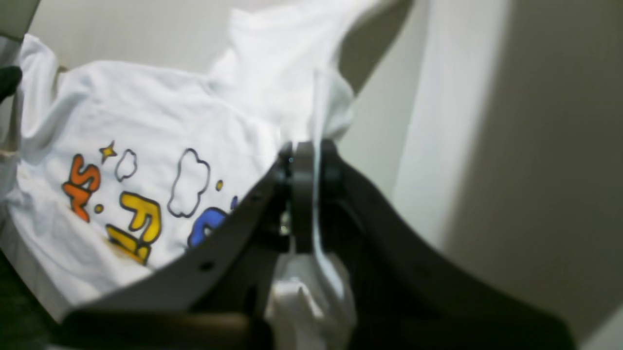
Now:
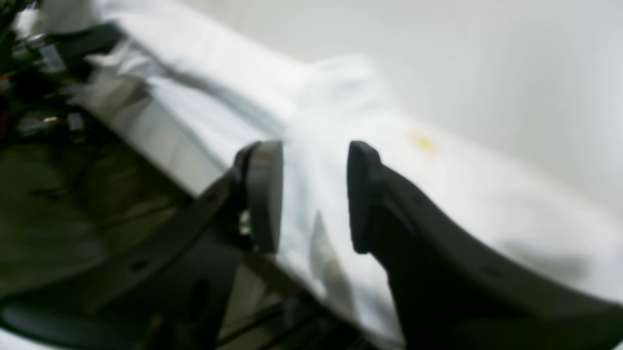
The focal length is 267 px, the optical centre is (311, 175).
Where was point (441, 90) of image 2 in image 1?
hidden
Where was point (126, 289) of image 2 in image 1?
on the gripper
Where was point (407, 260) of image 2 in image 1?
on the gripper
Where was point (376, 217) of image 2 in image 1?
on the gripper
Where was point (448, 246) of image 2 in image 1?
on the gripper
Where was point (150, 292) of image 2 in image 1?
on the gripper
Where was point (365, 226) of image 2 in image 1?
on the gripper
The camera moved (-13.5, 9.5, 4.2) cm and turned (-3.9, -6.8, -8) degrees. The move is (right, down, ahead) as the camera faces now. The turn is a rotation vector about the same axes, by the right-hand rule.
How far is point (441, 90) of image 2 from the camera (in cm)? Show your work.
In image 1: hidden, so can't triangulate
Estimated depth ≈ 20.2 cm
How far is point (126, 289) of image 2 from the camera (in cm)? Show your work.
In image 1: it moves with the camera, so can't triangulate
Estimated depth ≈ 4.8 cm
